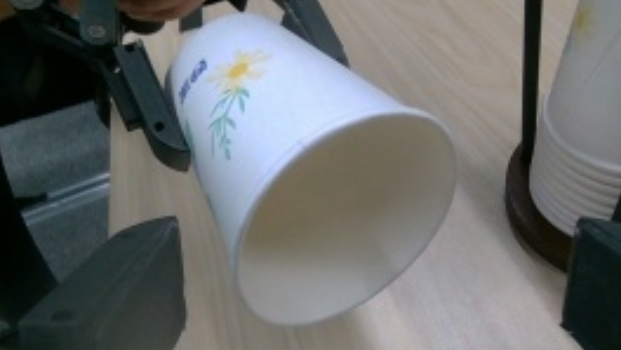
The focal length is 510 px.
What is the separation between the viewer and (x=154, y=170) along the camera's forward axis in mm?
322

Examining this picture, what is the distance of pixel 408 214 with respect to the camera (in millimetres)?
150

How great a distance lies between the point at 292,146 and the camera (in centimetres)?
10.8

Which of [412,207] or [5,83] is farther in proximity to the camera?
[5,83]

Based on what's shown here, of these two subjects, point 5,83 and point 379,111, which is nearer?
point 379,111

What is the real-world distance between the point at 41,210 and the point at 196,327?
4.337 feet

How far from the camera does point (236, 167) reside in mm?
118

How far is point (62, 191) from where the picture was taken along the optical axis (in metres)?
1.41

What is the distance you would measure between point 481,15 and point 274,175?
1.039 ft

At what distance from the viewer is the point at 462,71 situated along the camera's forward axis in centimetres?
32.8

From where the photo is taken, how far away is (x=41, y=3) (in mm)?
159

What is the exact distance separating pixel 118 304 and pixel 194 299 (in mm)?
184

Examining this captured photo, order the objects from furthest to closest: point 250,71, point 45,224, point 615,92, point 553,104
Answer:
1. point 45,224
2. point 553,104
3. point 615,92
4. point 250,71

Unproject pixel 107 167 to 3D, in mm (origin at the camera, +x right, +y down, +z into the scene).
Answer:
(-565, -17, 1447)

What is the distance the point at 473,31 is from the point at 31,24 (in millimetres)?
282

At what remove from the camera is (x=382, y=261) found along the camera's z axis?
0.512 ft

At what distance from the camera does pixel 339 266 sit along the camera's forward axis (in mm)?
153

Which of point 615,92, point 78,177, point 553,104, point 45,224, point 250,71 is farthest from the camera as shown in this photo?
point 78,177

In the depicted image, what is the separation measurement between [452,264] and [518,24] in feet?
0.67

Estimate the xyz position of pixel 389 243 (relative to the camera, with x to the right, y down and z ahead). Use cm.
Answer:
(2.4, 2.1, 15.5)

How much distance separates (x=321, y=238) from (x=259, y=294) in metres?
0.03

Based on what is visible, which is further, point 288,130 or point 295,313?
point 295,313

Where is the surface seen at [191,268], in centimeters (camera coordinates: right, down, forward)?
(-6.0, 4.8, 26.0)
